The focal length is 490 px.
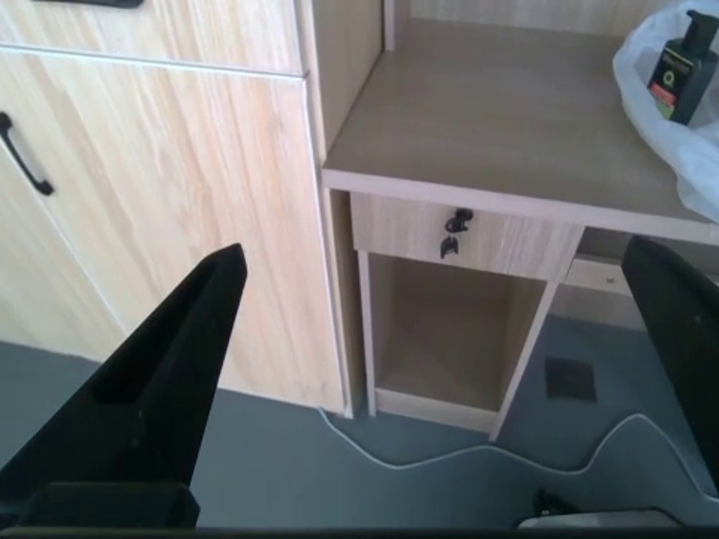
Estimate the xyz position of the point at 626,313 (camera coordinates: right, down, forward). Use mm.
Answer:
(607, 100, 1095)

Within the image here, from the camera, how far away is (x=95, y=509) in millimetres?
66

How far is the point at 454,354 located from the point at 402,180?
1.770 feet

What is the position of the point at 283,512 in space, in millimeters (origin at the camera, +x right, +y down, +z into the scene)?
(-136, 440, 899)

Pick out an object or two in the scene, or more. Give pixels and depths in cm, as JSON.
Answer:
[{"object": "small locked drawer", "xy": [460, 232], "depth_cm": 58.0}]

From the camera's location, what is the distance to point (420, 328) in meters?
1.021

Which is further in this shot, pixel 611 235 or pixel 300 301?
pixel 300 301

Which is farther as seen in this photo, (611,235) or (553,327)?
(553,327)

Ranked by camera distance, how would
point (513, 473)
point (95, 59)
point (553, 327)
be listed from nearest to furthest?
point (95, 59) < point (513, 473) < point (553, 327)

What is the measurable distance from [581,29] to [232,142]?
22.48 inches

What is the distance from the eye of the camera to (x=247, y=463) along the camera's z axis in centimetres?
95.6

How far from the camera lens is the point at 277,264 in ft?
2.237

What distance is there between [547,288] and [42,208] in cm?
69.1

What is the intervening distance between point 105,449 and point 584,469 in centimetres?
105.0

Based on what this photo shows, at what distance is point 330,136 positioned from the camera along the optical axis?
22.06 inches

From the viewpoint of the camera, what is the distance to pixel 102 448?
0.076 metres

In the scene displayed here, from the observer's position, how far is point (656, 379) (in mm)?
1046

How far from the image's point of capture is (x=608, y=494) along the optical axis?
35.86 inches
